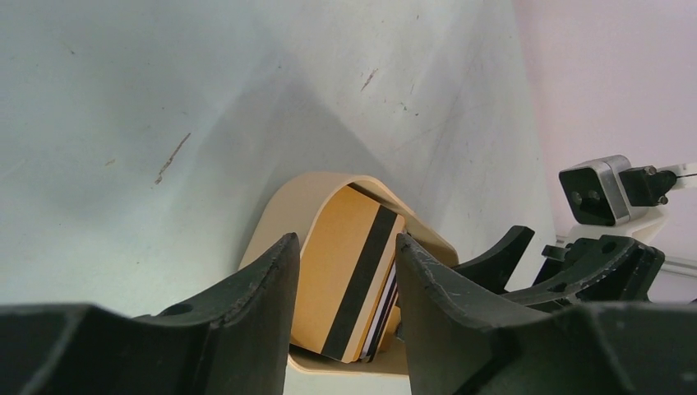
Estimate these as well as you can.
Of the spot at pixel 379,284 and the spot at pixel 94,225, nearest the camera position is the spot at pixel 94,225.
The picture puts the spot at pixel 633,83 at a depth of 44 centimetres.
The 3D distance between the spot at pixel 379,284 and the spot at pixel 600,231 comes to 15 centimetres.
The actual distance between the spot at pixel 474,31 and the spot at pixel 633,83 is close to 25 centimetres.
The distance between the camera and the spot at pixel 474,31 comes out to 35 centimetres.
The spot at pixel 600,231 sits 22 centimetres from the camera.
